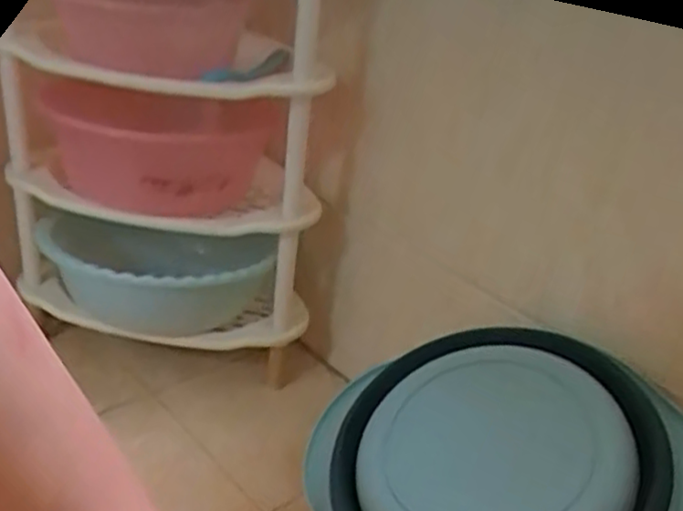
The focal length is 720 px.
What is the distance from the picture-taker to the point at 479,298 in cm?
94.2

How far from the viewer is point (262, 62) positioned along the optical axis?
1071 millimetres

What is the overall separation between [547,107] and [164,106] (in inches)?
27.39

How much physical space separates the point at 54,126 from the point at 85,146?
0.050 m

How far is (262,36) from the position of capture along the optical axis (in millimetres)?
1061

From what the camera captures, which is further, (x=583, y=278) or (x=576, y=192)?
(x=583, y=278)

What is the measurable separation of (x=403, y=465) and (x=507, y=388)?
5.83 inches

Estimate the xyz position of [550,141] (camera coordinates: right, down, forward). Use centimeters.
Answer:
(18.6, -10.1, 64.1)

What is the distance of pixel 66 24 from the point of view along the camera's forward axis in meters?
0.932

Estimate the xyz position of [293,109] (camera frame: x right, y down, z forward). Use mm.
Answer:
(-61, -186, 920)

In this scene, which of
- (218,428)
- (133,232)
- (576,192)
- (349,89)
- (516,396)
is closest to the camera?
(576,192)

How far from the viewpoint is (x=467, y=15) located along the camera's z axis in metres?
0.688

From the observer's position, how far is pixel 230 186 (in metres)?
1.091

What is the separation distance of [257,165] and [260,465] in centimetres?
45.5

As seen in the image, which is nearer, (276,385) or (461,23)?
(461,23)

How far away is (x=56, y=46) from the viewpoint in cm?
93.2

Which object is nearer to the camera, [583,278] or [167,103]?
[583,278]

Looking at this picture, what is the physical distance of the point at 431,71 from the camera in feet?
2.709

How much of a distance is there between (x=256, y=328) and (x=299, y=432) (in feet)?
0.602

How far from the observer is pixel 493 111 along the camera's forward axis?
2.457 ft

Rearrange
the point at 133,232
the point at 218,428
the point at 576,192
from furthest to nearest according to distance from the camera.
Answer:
the point at 133,232 > the point at 218,428 > the point at 576,192

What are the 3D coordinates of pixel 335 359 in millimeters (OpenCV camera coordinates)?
(-10, 172, 1193)

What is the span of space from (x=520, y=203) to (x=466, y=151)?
94 millimetres
